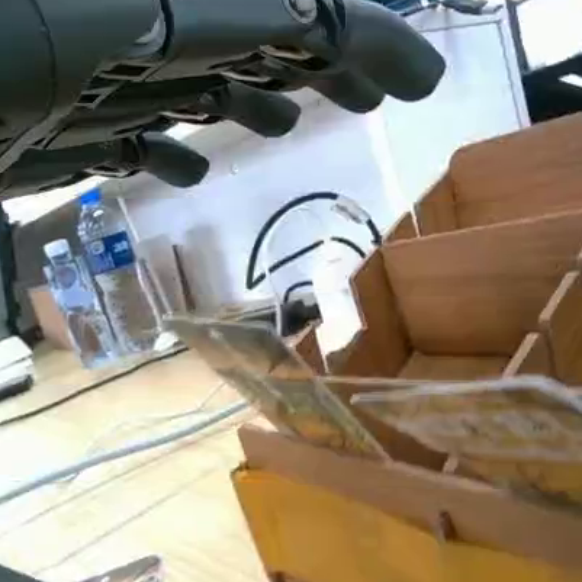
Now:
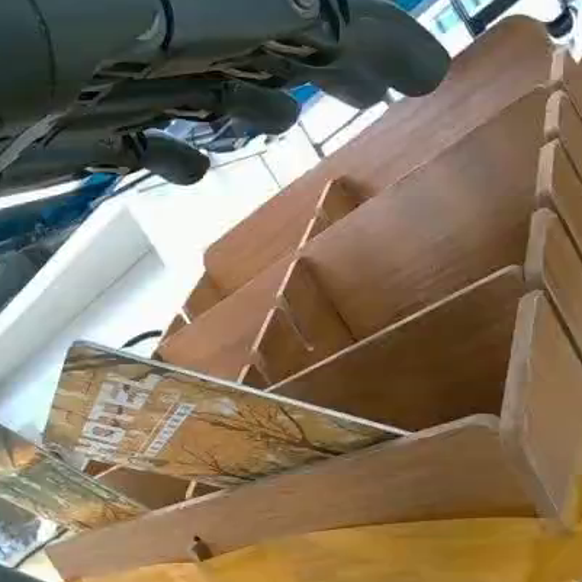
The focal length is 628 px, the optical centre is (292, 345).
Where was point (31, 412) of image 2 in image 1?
[167, 224]
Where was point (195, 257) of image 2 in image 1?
[402, 129]
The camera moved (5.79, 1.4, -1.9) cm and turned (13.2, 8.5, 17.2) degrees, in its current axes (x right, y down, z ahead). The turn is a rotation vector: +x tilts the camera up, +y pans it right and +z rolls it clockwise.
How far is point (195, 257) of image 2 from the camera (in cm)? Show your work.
Same point in image 1: (402, 129)
Lens distortion: small
Without the rotation = (402, 129) rotated by (-13.2, -8.5, -17.2) degrees = (262, 273)
Disparity in x = 262 - 195 = 67 px
Pixels from centre = 262 - 292 = -30 px
Depth = (focal length · move right - pixels from centre · move ahead) / disparity = (628 · 5.79 - (-30) · (-1.9)) / 67 = (3636.12 - 57) / 67 = 3579.12 / 67 = 53.4 cm
